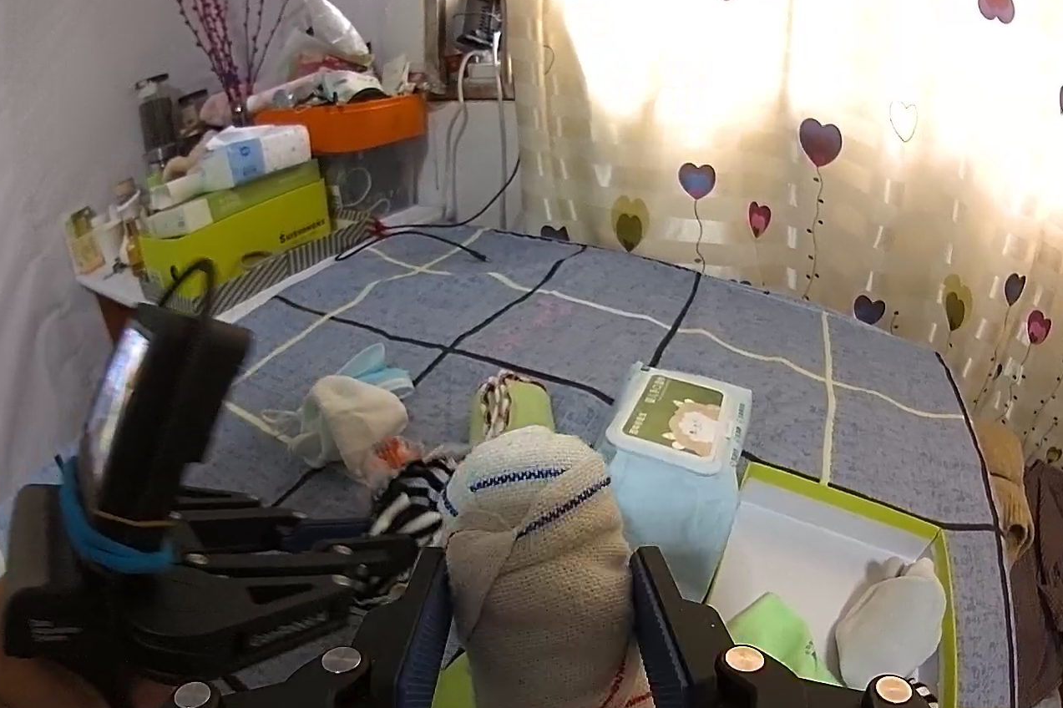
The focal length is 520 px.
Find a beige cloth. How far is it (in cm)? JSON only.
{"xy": [536, 548], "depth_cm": 10.6}
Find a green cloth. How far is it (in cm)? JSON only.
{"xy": [768, 624], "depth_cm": 24.0}
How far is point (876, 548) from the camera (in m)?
0.285
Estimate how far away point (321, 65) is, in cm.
63.6
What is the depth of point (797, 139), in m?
0.533
